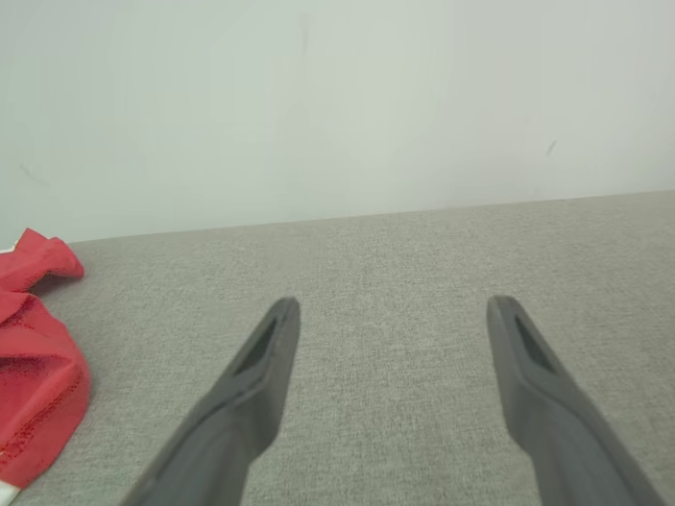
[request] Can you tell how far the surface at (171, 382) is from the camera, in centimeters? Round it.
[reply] about 22 centimeters
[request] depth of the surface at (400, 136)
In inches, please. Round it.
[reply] about 21 inches
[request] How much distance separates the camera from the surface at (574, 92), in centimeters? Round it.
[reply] about 50 centimeters
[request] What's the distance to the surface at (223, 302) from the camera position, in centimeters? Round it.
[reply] about 28 centimeters
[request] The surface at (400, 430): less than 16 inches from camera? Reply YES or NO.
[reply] YES
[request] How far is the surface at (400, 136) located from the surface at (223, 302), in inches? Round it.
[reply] about 13 inches
